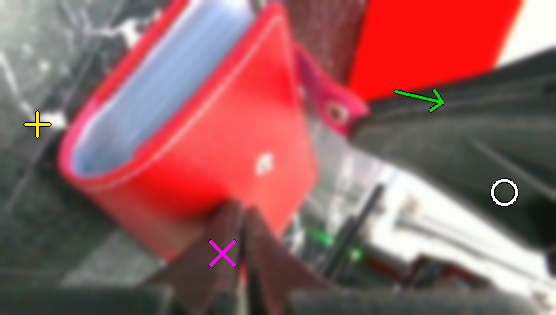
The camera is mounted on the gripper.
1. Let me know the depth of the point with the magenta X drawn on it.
About 9.6 centimetres
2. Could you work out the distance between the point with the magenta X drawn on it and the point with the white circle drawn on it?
About 11.0 centimetres
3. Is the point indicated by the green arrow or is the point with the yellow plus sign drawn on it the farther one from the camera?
The point indicated by the green arrow
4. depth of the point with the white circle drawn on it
About 15.7 centimetres
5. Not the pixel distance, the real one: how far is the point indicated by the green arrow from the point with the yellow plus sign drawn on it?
About 11.6 centimetres
